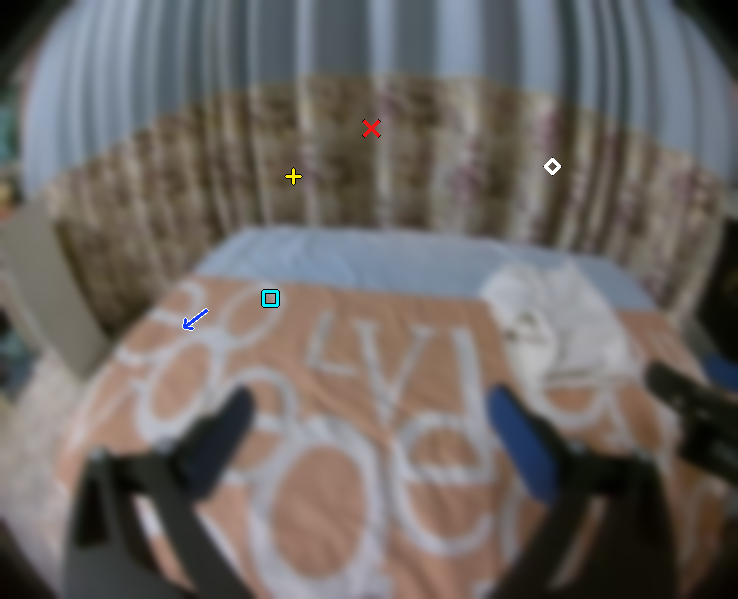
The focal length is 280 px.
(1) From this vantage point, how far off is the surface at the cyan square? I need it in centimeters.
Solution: 43.4 cm
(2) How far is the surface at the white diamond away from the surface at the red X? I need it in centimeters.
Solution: 52.6 cm
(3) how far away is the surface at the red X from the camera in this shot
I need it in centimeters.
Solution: 72.0 cm
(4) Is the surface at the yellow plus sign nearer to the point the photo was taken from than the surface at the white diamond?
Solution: nope
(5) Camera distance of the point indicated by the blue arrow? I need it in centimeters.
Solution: 37.0 cm
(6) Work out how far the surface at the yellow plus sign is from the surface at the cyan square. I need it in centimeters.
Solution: 56.0 cm
